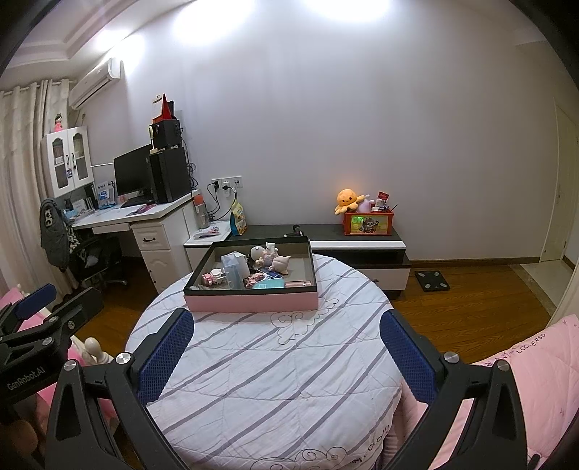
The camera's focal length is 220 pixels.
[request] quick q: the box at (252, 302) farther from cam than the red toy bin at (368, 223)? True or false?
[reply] false
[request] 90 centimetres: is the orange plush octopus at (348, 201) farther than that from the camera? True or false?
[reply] true
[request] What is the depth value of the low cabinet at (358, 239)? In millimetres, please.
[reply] I'd estimate 1379 millimetres.
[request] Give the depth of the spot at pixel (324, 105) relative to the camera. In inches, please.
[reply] Somewhere near 50.0 inches.
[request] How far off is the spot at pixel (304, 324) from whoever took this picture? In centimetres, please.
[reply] 40.6 centimetres or so.
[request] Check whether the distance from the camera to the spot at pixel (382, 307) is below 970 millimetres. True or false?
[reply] true
